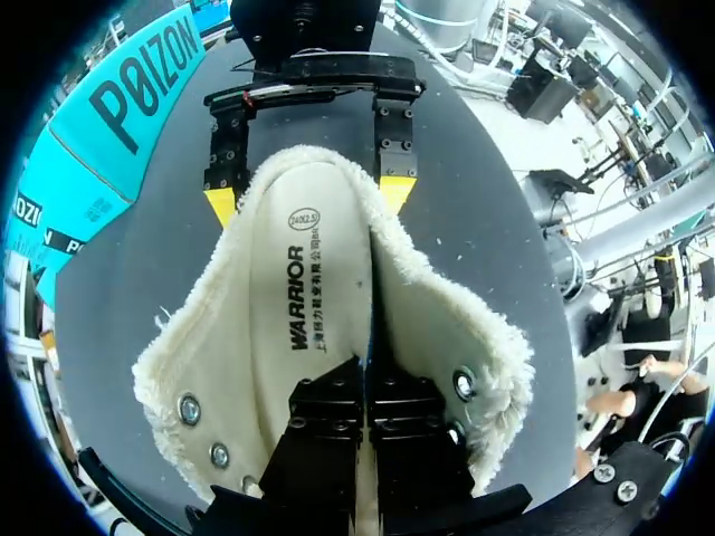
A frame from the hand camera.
(1) please estimate depth for point (547, 146)
(A) 49.2 inches
(B) 101.6 inches
(C) 70.7 inches
Solution: (A)
(2) What is the distance between the camera and the insole at (302, 290)?
(A) 20.0 inches
(B) 4.3 inches
(C) 9.3 inches
(D) 43.2 inches
Solution: (B)
(3) Given point (473, 278) and point (284, 107), return the one closer to the camera.
(A) point (473, 278)
(B) point (284, 107)
Solution: (A)
(4) Point (449, 165) is how far from the camera?
(A) 10.0 inches
(B) 21.0 inches
(C) 6.9 inches
(D) 14.5 inches
Solution: (C)
(5) For this image, determine the depth of point (355, 238).
(A) 7.7 inches
(B) 4.4 inches
Solution: (B)
(6) does point (344, 73) exceed 6 inches in distance from the camera
(A) No
(B) Yes
Solution: (A)
(7) Let me know the depth of point (234, 136).
(A) 4.1 inches
(B) 7.0 inches
Solution: (A)
